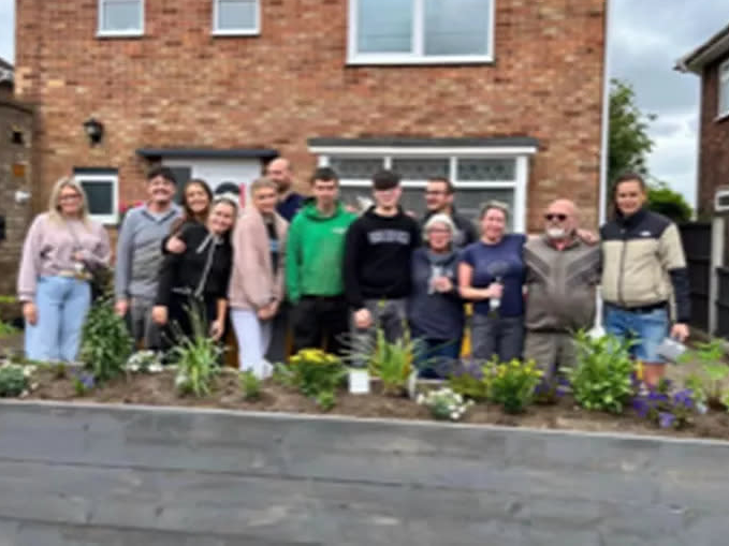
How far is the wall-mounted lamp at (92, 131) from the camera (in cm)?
961.7
